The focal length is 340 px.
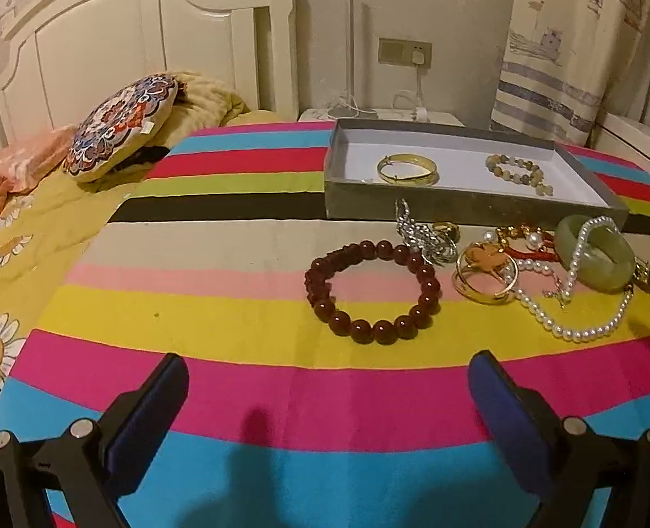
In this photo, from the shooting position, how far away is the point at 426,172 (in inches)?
12.59

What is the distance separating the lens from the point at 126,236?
256 mm

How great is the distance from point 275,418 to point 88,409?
105 mm

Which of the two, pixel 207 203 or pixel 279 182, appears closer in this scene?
pixel 207 203

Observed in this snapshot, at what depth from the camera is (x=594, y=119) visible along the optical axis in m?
0.50

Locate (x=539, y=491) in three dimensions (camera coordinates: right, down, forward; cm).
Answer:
(4.9, 5.2, 5.3)

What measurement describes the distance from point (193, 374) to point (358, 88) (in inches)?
42.53

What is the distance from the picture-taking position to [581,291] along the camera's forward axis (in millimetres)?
192

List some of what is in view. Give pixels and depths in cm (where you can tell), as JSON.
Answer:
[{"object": "dark red bead bracelet", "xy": [374, 290]}, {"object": "beaded bracelet", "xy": [520, 171]}, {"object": "grey tray", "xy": [446, 207], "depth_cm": 24.6}, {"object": "gold bangle", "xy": [407, 169]}]

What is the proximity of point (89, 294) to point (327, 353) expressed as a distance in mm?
177

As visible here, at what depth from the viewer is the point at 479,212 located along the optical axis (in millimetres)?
246

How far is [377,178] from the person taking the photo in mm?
310

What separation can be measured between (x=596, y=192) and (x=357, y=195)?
27.2 cm

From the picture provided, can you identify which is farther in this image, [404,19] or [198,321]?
[404,19]

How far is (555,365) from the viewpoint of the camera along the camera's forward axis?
152 mm

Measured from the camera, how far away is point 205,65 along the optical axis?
0.92 meters

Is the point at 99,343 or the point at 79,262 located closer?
the point at 99,343

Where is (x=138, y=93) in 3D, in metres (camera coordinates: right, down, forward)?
(-0.480, -0.437, 0.695)
